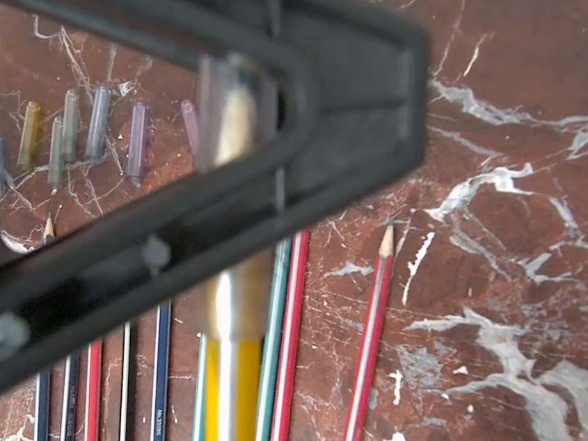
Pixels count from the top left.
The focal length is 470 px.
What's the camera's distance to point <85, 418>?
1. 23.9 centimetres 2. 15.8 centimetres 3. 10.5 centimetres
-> 1. 23.9 centimetres
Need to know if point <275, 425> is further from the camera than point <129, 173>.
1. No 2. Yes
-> 1. No
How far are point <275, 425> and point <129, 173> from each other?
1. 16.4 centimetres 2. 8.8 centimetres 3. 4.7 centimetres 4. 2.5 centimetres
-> 1. 16.4 centimetres
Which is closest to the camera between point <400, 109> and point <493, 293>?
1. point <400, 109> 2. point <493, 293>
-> 1. point <400, 109>
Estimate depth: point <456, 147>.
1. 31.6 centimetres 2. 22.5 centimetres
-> 2. 22.5 centimetres
